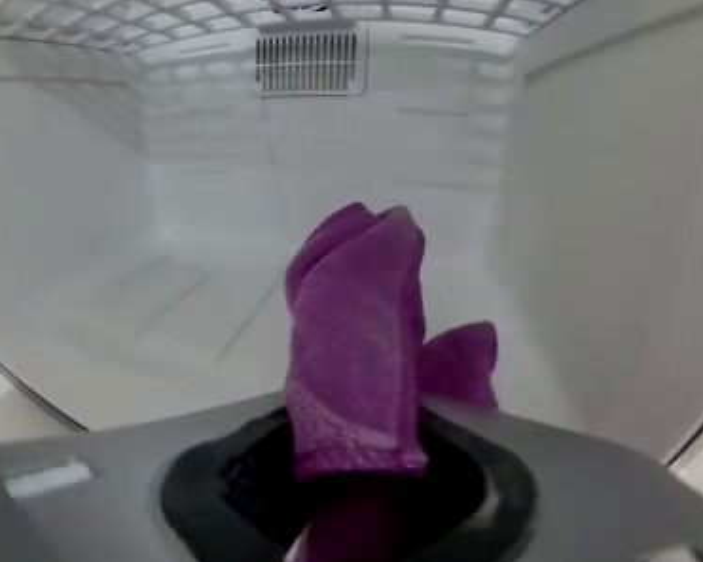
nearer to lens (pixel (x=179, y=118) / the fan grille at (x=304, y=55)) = the fan grille at (x=304, y=55)
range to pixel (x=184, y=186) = 10.0 inches
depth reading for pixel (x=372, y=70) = 7.4 inches
